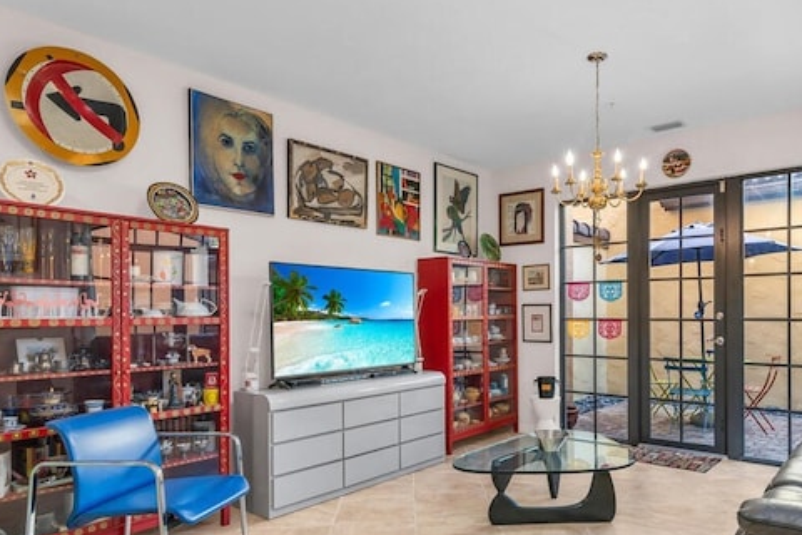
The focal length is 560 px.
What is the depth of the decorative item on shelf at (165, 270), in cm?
317.4
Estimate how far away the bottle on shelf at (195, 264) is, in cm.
328.3
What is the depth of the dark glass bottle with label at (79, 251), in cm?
283.2
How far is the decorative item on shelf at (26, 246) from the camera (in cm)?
265.6
